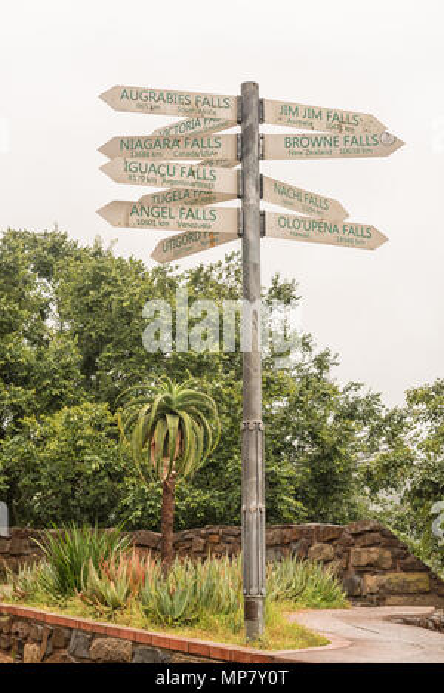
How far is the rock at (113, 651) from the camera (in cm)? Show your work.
Edges: (89, 650), (132, 650)
Physical size ≈ 36.3 cm
Size in pixels = 132 - 89 = 43 px
Focal length ≈ 870 px
Distance = focal length · physical size / size in pixels = 870 · 36.3 / 43 = 734.4 cm
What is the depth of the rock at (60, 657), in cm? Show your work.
Edges: (43, 661), (73, 661)
Physical size ≈ 28.1 cm
Size in pixels = 73 - 43 = 30 px
Distance = focal length · physical size / size in pixels = 870 · 28.1 / 30 = 814.9 cm
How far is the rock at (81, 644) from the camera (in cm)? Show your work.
Edges: (82, 631), (77, 658)
Physical size ≈ 23.8 cm
Size in pixels = √((82 - 77)² + (658 - 631)²) = 27 px
Distance = focal length · physical size / size in pixels = 870 · 23.8 / 27 = 766.9 cm
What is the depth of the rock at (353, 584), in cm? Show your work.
Edges: (352, 573), (352, 597)
Physical size ≈ 31.5 cm
Size in pixels = 597 - 573 = 24 px
Distance = focal length · physical size / size in pixels = 870 · 31.5 / 24 = 1141.9 cm
